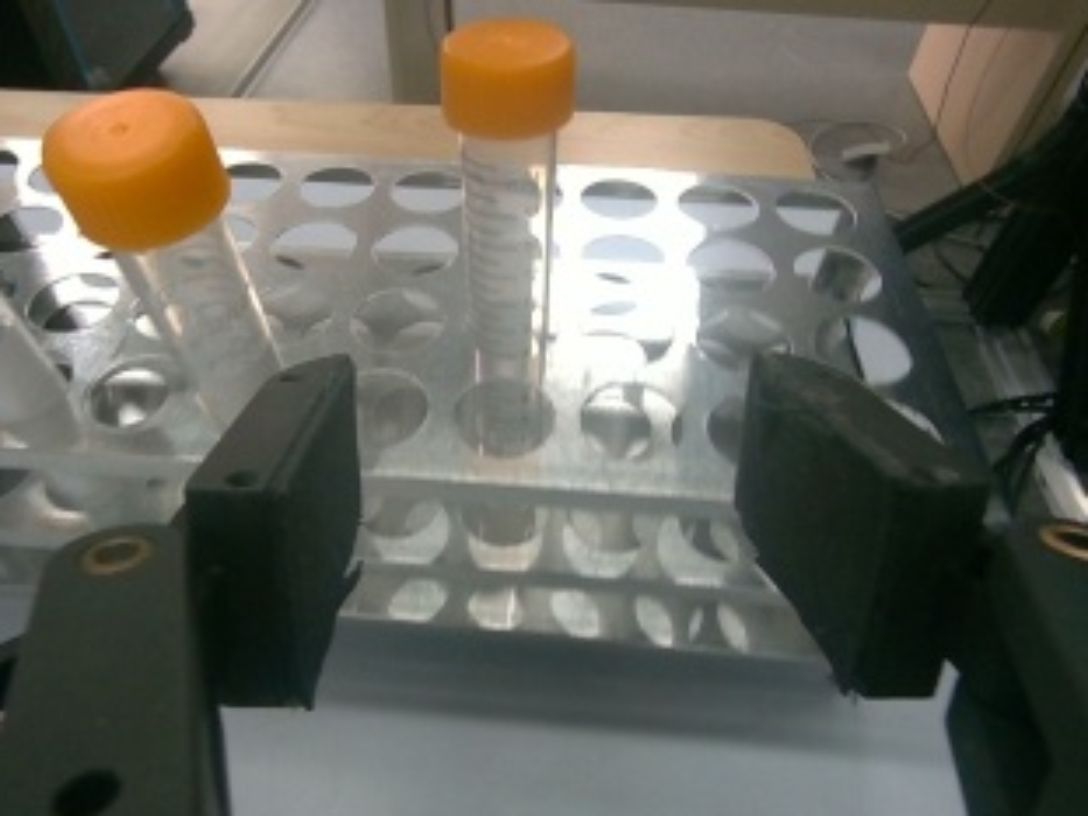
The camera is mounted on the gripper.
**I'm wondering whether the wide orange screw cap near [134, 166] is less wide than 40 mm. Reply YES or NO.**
YES.

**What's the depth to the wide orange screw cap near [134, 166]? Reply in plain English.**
Along the camera's viewing axis, the wide orange screw cap near [134, 166] is 92 mm out.

